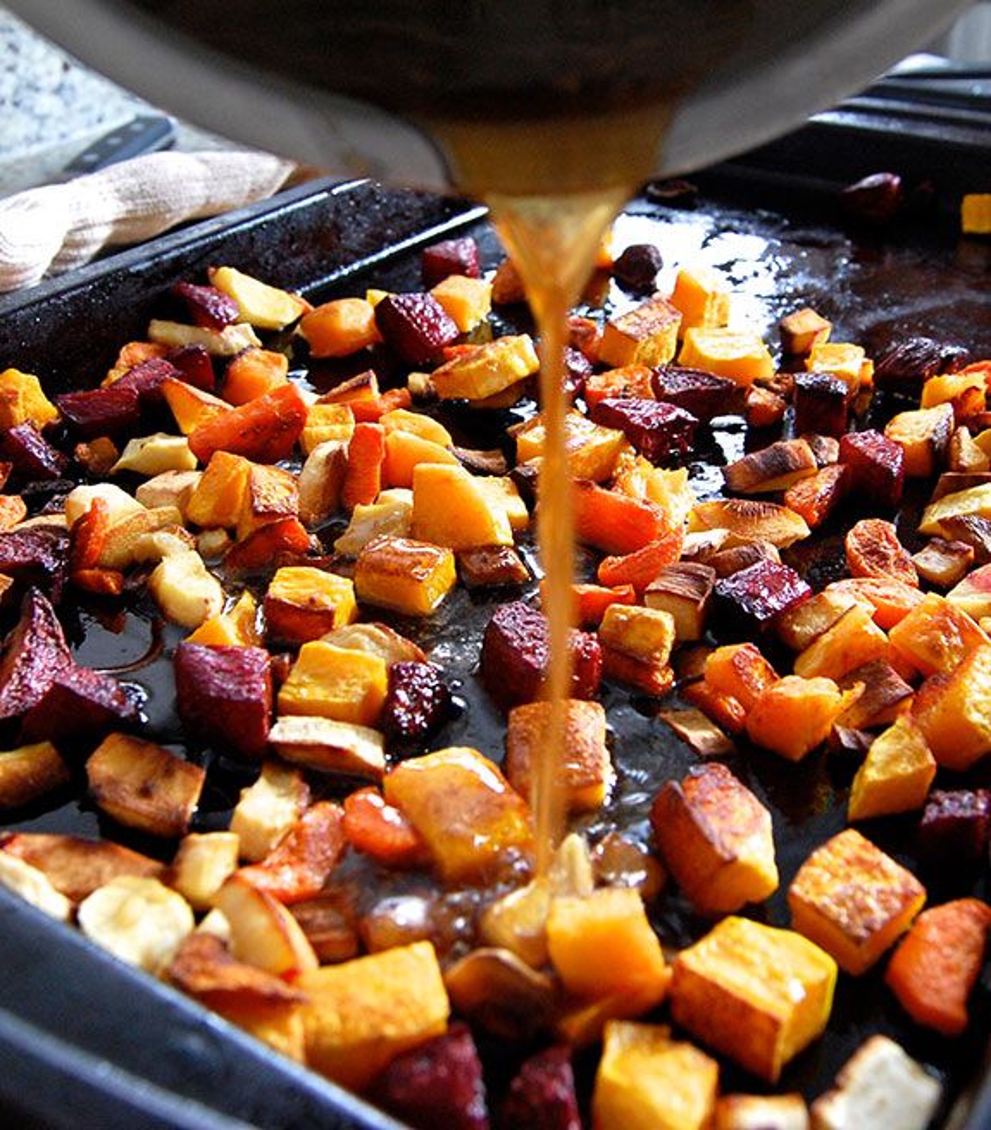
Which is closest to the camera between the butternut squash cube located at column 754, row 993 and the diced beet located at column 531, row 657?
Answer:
the butternut squash cube
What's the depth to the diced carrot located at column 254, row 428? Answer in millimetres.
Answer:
499 mm
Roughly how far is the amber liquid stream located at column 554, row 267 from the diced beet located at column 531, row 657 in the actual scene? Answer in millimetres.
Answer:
96 mm
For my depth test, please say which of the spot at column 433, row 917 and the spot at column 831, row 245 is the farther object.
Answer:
the spot at column 831, row 245
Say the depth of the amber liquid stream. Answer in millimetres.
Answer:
342 mm
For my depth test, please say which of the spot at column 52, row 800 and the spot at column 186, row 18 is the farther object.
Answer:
the spot at column 52, row 800
